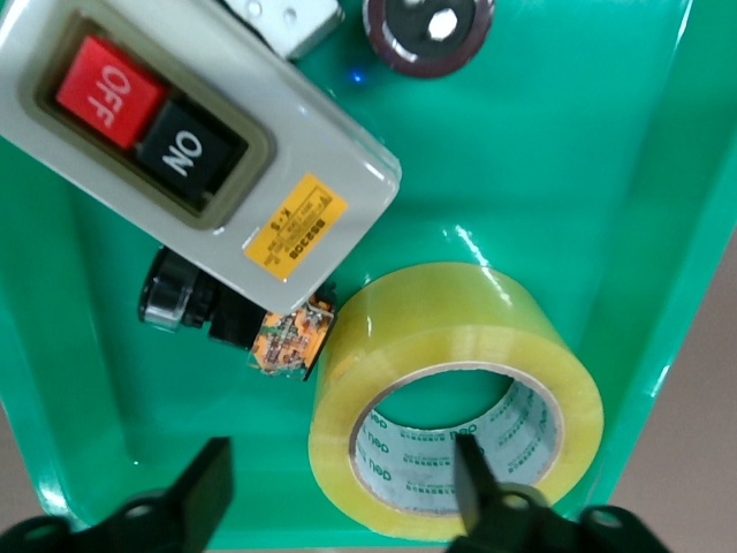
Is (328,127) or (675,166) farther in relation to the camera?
(675,166)

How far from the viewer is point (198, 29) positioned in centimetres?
10.0

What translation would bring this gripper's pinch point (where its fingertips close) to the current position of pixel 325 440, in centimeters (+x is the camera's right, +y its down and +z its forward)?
(-0.7, -0.4, -0.1)

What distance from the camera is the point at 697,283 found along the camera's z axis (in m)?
0.162

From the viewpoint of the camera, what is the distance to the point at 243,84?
105mm

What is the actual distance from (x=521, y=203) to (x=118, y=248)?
15.7 centimetres

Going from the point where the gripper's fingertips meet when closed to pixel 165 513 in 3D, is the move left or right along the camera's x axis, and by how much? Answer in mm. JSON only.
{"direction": "left", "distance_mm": 40}

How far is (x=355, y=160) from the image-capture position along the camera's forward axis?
0.114 metres

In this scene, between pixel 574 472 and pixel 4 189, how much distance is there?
230 millimetres

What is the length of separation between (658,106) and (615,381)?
111 millimetres

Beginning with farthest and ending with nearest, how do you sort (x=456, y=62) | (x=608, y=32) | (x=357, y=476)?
(x=357, y=476) → (x=608, y=32) → (x=456, y=62)

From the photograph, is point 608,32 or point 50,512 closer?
point 608,32

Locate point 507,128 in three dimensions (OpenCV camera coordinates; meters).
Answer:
(0.048, -0.055, 0.159)

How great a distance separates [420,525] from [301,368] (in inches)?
3.43

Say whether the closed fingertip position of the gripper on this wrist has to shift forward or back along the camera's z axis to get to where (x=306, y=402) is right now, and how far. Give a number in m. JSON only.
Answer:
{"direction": "forward", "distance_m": 0.049}

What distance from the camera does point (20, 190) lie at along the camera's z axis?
14.8cm

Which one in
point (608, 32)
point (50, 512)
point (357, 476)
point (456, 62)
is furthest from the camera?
point (50, 512)

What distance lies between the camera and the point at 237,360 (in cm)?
20.0

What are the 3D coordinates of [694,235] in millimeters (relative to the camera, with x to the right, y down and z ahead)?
(113, -16, 155)

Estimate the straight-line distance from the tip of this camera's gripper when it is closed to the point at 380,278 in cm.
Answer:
6.8

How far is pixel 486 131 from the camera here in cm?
15.9

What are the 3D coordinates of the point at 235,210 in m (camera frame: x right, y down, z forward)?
(-0.036, -0.019, 0.117)

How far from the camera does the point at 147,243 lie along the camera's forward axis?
17.2 cm

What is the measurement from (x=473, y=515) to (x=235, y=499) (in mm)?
149

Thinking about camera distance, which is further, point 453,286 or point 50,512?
point 50,512

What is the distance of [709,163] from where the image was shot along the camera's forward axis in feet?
0.485

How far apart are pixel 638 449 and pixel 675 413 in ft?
0.093
